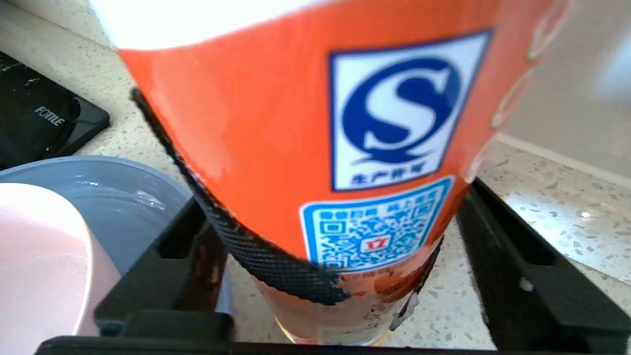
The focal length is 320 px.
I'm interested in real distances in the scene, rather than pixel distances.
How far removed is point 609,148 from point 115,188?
9.55 inches

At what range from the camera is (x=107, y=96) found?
247 mm

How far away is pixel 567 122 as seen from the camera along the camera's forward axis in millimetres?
137

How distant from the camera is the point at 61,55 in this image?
27.9 cm

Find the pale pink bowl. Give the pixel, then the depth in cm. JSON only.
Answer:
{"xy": [39, 257], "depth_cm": 13.6}

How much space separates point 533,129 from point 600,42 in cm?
4.3

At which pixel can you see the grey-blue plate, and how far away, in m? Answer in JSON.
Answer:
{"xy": [123, 197], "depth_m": 0.180}

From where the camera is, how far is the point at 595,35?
111 millimetres

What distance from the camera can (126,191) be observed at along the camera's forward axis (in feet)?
0.585

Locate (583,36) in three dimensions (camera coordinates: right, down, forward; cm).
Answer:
(9.5, -5.2, 11.4)

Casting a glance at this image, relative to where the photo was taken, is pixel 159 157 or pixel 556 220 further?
pixel 159 157

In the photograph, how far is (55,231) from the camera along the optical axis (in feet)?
0.439

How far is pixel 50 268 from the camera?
0.136 m

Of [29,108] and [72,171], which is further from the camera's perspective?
[29,108]

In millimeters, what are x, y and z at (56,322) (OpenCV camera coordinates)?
(-109, 59, 132)

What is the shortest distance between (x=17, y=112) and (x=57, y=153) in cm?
6.8

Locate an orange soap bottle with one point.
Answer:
[316, 147]

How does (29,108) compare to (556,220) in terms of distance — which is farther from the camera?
(29,108)

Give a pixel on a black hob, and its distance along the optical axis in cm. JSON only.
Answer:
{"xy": [34, 118], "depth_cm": 23.3}

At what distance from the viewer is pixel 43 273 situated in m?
0.135

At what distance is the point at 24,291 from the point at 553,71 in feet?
0.777
